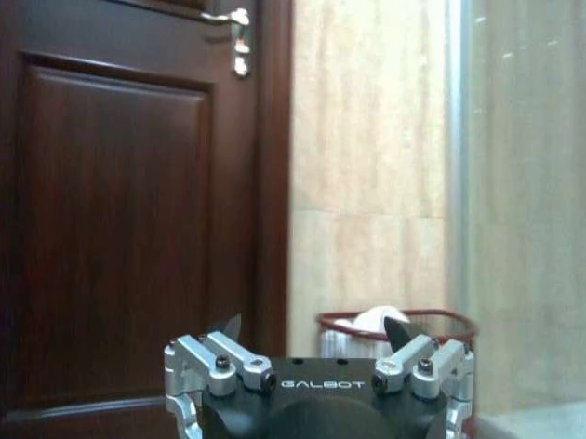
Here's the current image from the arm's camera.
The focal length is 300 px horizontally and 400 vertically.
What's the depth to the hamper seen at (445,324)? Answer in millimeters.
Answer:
~839 millimeters
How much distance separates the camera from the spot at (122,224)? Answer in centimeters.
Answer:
~77.7 centimeters
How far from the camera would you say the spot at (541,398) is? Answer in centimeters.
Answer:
~94.6 centimeters
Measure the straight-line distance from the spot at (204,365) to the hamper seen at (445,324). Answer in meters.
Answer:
~0.864 meters
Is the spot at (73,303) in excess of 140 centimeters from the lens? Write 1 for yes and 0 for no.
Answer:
0
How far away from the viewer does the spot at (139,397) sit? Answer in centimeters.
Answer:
~77.6 centimeters
